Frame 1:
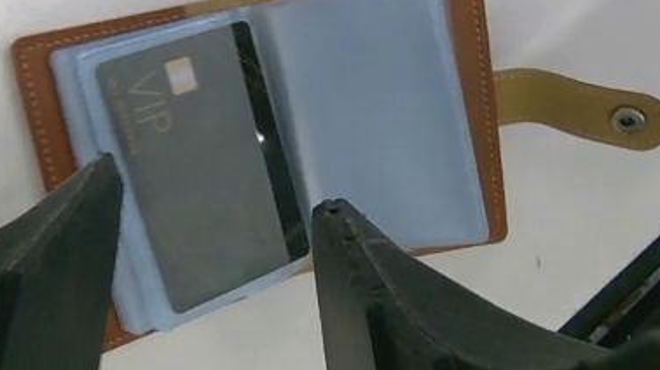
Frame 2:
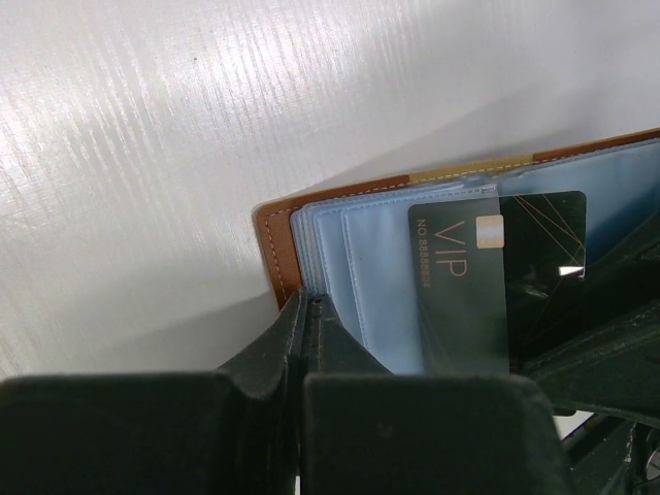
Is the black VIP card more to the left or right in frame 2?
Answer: right
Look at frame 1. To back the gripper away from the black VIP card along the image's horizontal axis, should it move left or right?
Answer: right
